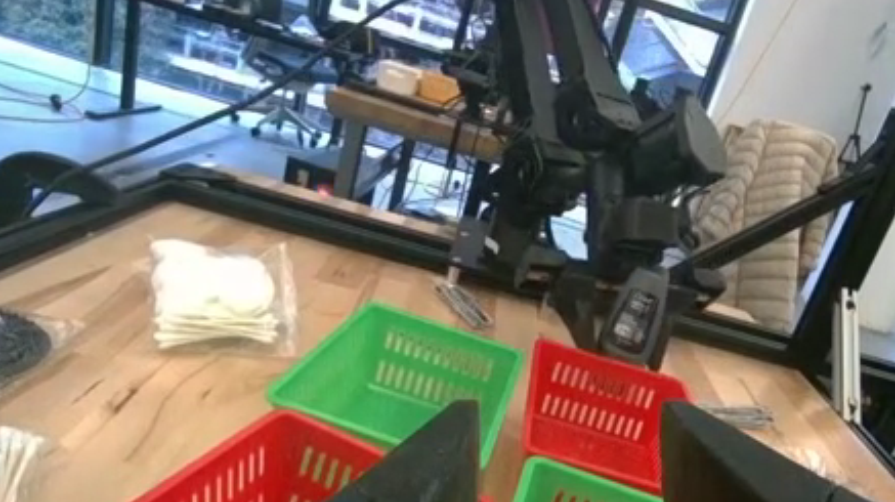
Should the robot shift its gripper right or left to close the space between the gripper and the red basket at [599, 398]? -> right
Would going 80 cm forward take the gripper's fingertips beyond the red basket at [599, 398]? -> yep
